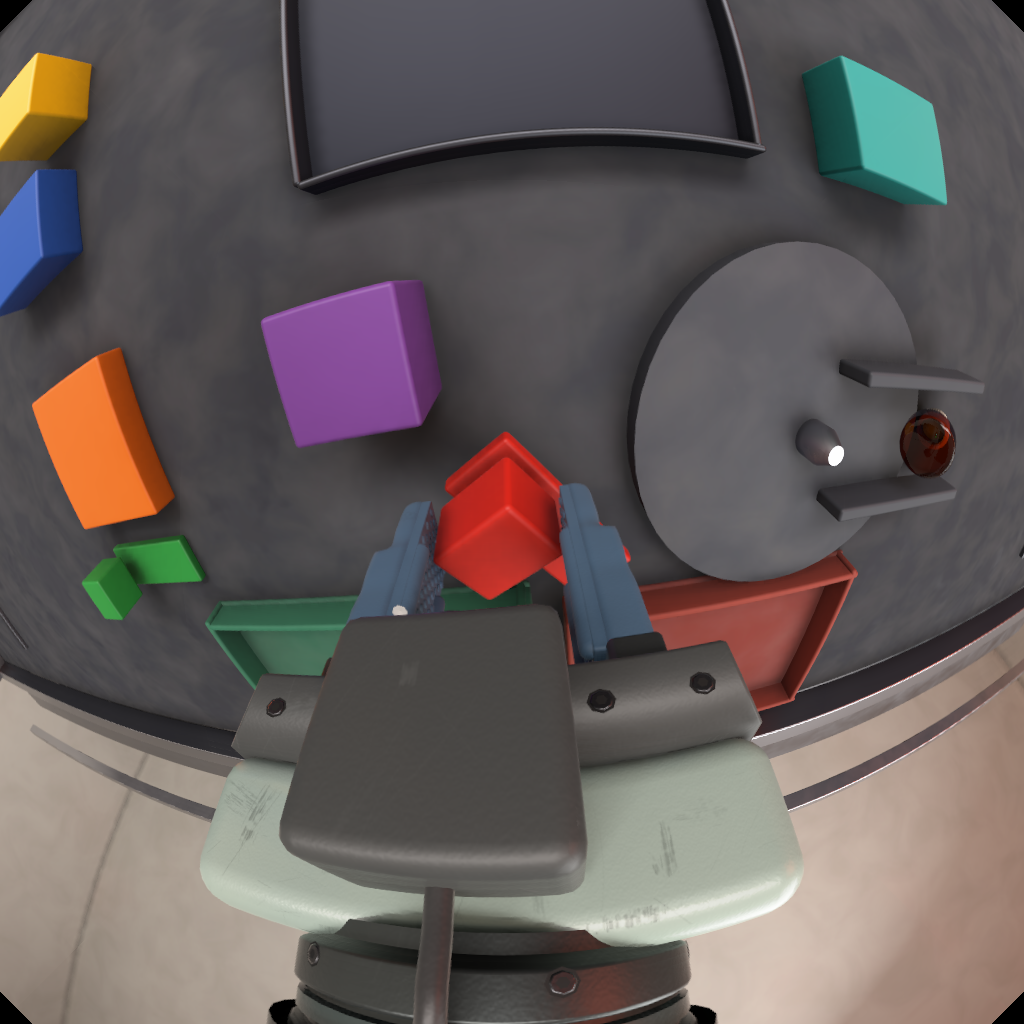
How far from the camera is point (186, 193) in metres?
0.118

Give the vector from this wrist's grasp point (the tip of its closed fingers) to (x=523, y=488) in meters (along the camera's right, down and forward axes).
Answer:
(0.008, -0.012, -0.019)

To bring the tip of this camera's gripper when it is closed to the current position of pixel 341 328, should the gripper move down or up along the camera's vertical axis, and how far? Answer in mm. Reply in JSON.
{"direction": "up", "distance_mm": 63}

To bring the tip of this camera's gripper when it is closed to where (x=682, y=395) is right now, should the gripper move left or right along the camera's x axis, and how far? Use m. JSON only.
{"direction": "right", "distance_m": 0.078}

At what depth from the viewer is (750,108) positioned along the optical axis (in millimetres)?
95

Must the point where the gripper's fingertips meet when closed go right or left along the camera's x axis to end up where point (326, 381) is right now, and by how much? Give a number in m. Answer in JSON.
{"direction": "left", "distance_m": 0.058}

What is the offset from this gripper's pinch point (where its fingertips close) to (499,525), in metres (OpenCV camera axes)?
(0.001, -0.001, -0.031)

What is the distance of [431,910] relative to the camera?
0.029 m

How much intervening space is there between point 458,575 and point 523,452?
5.3 centimetres

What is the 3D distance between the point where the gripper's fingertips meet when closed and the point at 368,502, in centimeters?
8.7

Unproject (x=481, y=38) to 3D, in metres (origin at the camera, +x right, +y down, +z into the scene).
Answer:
(-0.012, -0.191, 0.092)

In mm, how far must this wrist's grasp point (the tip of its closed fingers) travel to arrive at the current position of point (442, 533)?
24

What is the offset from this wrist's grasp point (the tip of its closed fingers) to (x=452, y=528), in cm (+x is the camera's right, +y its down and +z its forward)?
(-1.5, 0.1, -1.8)

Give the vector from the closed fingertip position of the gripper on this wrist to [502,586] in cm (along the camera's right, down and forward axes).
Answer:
(0.1, 2.1, -1.4)

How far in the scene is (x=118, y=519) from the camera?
0.616ft

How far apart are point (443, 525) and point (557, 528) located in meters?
0.040

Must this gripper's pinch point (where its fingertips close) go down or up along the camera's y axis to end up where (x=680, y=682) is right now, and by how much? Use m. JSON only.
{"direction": "down", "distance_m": 0.024}

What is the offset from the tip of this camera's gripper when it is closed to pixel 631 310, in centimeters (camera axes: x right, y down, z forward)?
(5.6, -9.1, 0.4)

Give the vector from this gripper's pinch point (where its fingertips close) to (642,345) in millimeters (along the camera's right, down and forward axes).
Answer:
(62, -78, 12)

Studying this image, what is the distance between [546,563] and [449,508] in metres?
0.041
